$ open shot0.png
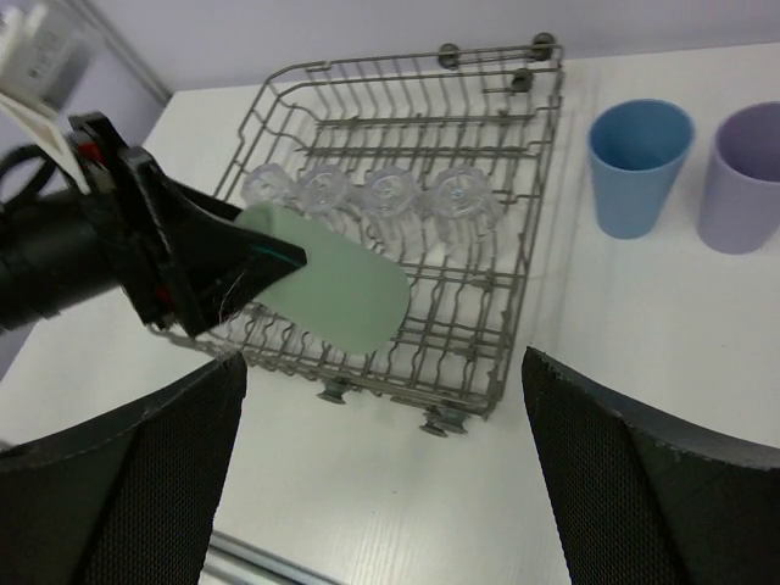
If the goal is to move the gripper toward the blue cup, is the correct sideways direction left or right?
Right
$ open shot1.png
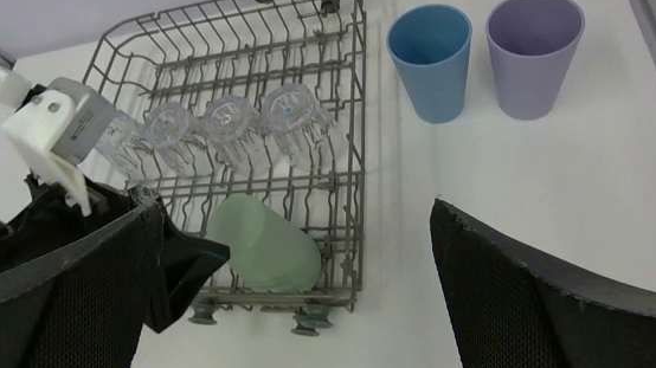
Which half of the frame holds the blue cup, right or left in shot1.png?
Right
